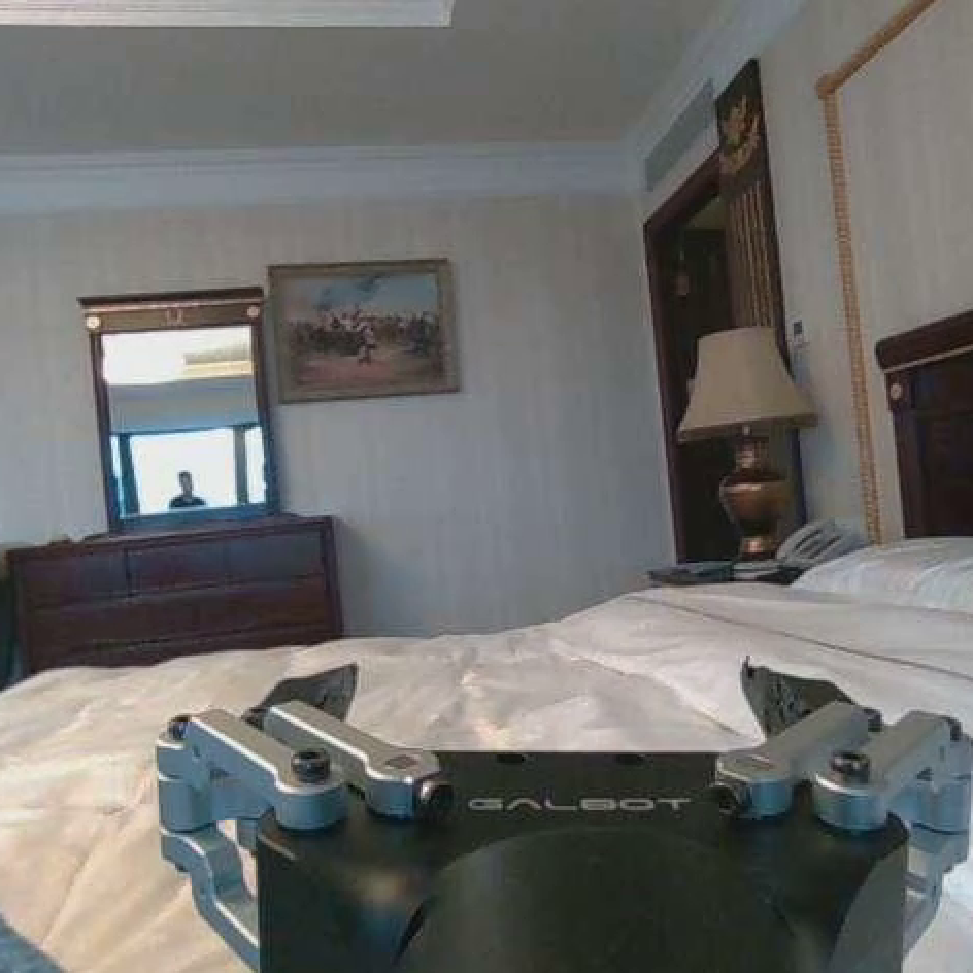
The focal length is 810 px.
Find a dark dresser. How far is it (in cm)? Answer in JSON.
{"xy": [172, 592], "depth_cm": 296.3}
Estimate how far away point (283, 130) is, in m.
3.32
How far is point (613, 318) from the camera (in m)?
3.80
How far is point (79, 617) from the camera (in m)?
2.90
